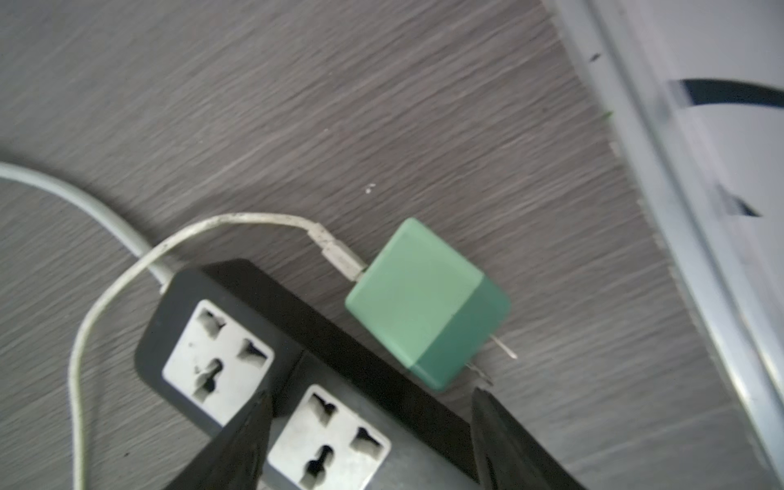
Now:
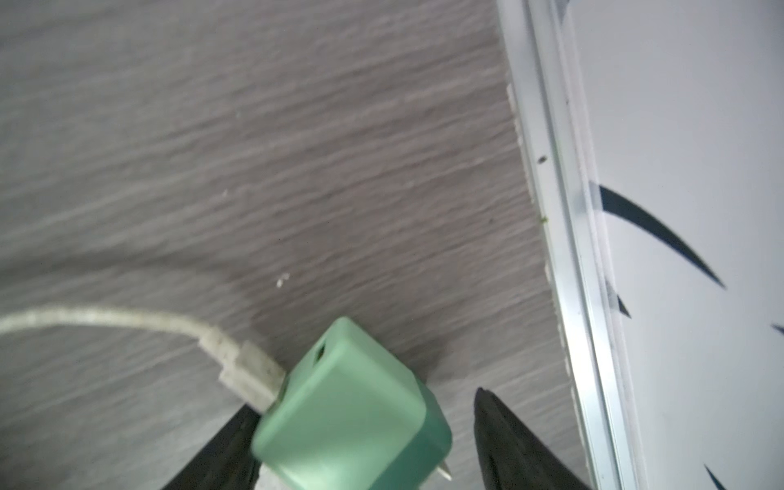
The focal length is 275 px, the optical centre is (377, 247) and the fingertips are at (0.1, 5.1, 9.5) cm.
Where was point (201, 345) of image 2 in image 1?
[310, 234]
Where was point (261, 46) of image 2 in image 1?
[342, 22]
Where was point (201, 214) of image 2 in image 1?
[311, 148]
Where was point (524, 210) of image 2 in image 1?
[577, 94]
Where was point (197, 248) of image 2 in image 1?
[311, 173]
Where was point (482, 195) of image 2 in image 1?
[531, 89]
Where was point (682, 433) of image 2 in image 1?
out of view
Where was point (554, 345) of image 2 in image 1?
[638, 221]
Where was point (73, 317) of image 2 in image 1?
[236, 217]
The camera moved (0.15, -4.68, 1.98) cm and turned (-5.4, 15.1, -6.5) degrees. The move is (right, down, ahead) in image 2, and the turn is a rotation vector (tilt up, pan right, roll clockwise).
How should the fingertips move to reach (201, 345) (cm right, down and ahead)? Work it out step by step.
Same point in image 1: (310, 234)
Lens distortion: small
Corrected for the turn = (310, 234) rotated by (5.4, -15.1, 6.5) degrees = (229, 192)
Shift in y = 192 - 345 = -153 px
Pixels from centre = 192 - 247 = -55 px
Depth = (focal length * move down - pixels from centre * move ahead) / shift = (275 * (-4.68) - (-55) * 1.98) / (-153) = (-1287 - (-108.9)) / (-153) = -1178.1 / (-153) = 7.7 cm
Right of the camera ≈ -4.9 cm
Down from the camera ≈ 2.6 cm
From the fingertips = (right, down, depth) - fingertips = (-4.9, 2.6, 7.7) - (0.1, 5.1, 9.5) = (-5.0, -2.5, -1.8) cm
Between the fingers? no
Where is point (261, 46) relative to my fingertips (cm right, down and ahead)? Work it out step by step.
Same point in image 1: (342, 22)
Lens distortion: small, but non-square pixels can throw off triangulation
Depth by eye ≈ 8.3 cm
Right of the camera ≈ -3.5 cm
Down from the camera ≈ -5.7 cm
From the fingertips = (right, down, depth) - fingertips = (-3.5, -5.7, 8.3) - (0.1, 5.1, 9.5) = (-3.6, -10.8, -1.2) cm
Between the fingers? no
